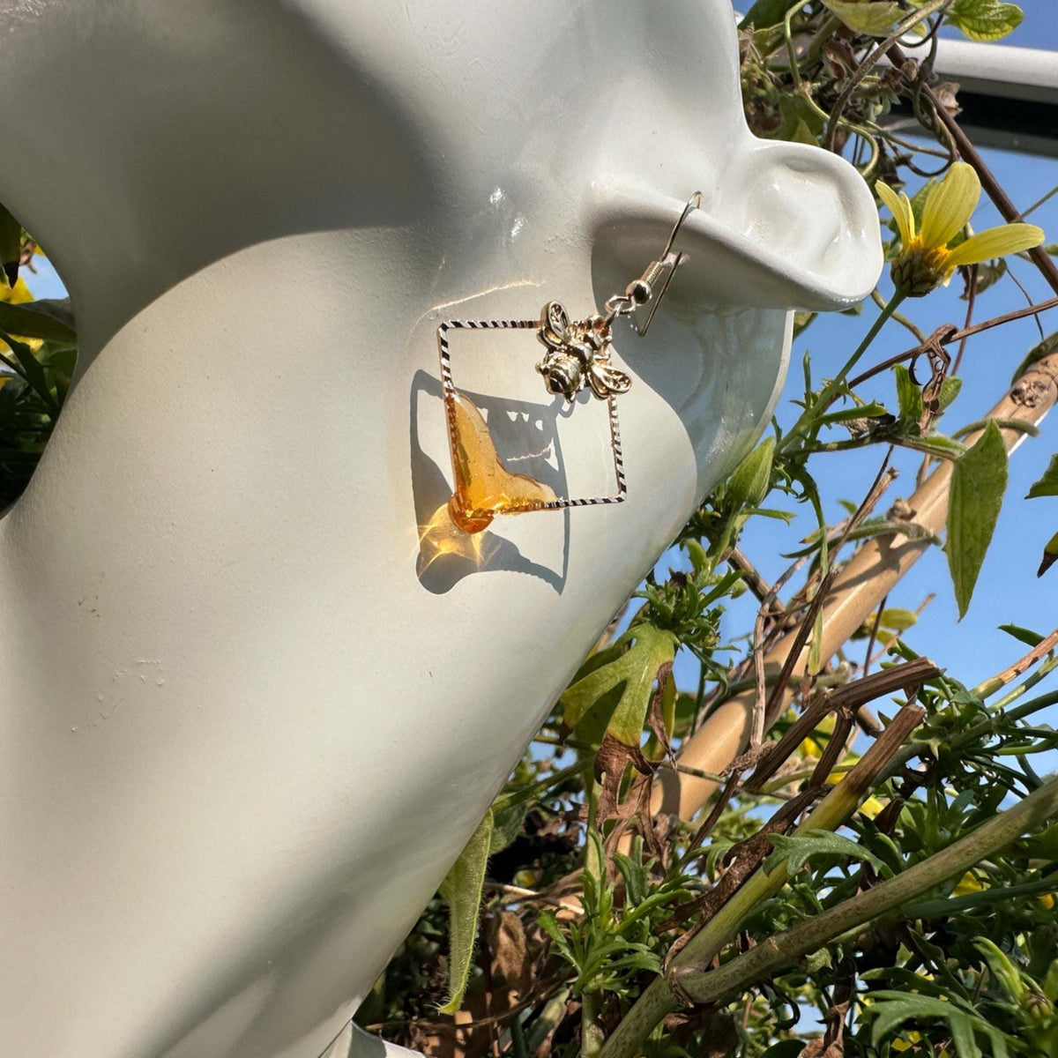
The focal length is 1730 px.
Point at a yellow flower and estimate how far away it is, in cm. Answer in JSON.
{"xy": [942, 227], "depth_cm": 39.4}
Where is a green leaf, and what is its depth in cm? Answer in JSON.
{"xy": [464, 909], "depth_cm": 33.6}
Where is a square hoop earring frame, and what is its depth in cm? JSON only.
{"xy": [451, 413], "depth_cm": 27.5}
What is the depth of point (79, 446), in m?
0.277
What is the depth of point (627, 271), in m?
0.295
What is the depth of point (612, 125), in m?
0.282
